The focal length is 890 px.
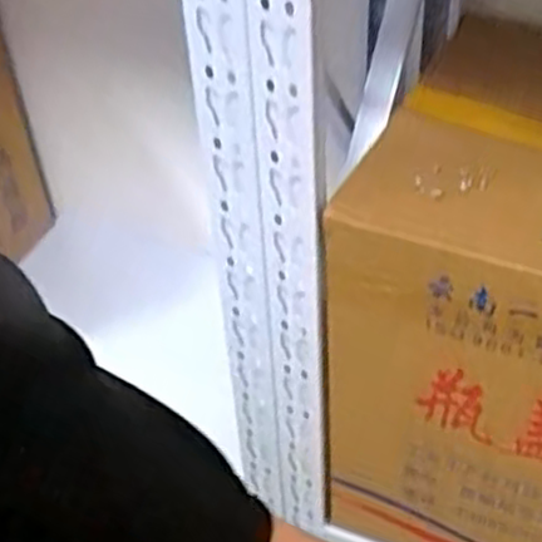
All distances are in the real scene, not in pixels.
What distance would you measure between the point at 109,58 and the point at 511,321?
891 mm

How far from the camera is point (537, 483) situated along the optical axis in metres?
0.811

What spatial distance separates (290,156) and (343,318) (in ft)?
0.556

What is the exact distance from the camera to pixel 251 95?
709mm

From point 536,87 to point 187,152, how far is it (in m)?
0.569

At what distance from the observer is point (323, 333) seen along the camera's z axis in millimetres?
850

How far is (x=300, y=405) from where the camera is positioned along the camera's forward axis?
3.015 feet

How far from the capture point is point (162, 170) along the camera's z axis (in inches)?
57.84

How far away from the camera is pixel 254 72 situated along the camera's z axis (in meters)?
0.694

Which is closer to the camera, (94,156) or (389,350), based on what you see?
(389,350)

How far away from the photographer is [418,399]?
2.723 ft

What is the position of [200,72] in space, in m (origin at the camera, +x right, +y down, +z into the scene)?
(-0.052, -0.149, 0.722)

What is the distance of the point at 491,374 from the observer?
76.0 cm

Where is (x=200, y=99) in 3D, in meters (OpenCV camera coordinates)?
(-0.054, -0.132, 0.740)

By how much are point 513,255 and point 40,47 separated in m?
0.985

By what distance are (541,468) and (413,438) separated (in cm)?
13.2

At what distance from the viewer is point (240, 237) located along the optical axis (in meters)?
0.800

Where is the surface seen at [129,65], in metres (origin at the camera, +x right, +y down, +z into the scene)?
(-0.202, -0.294, 1.393)

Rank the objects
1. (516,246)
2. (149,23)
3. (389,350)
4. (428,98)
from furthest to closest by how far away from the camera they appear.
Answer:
(149,23) → (428,98) → (389,350) → (516,246)

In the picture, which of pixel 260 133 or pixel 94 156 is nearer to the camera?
pixel 260 133

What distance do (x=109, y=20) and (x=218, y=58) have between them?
0.716 meters

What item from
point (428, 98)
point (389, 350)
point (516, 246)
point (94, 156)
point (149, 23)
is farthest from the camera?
point (94, 156)

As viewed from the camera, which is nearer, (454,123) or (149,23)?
(454,123)
